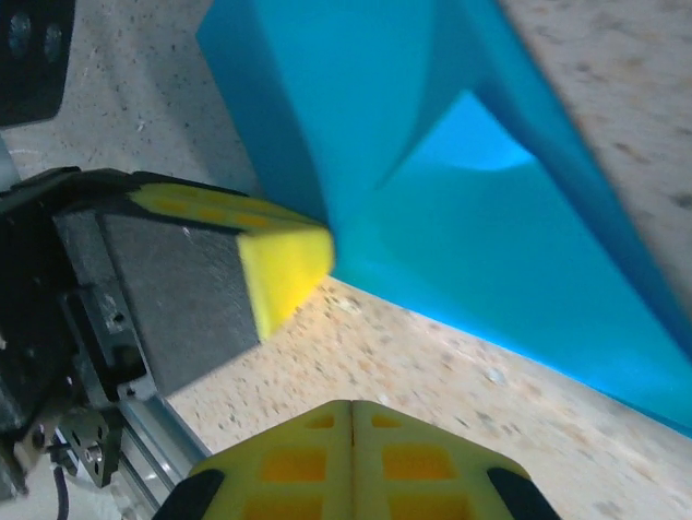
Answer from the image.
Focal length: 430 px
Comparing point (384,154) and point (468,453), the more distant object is point (384,154).
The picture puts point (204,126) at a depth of 189 millimeters.
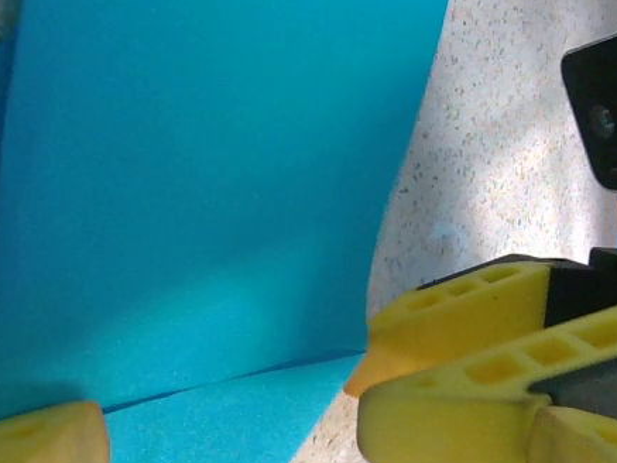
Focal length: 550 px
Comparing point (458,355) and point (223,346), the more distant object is point (458,355).
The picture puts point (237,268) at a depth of 118 millimeters.
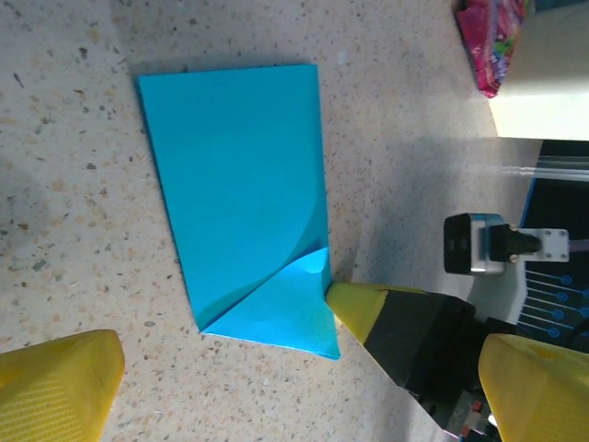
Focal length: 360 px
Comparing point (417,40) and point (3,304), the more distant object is point (417,40).
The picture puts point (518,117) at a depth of 443 millimeters.
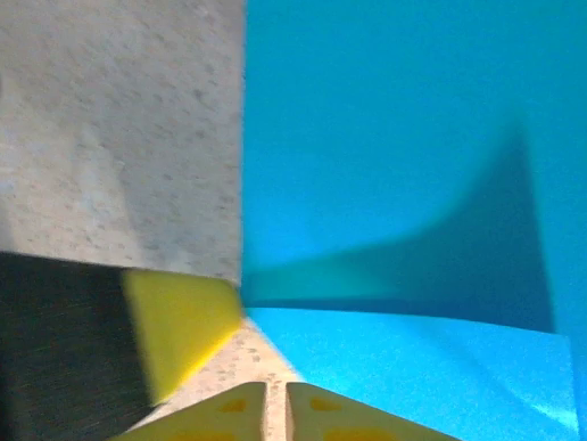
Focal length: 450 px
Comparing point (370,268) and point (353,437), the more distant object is point (370,268).
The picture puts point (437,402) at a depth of 124 millimeters.
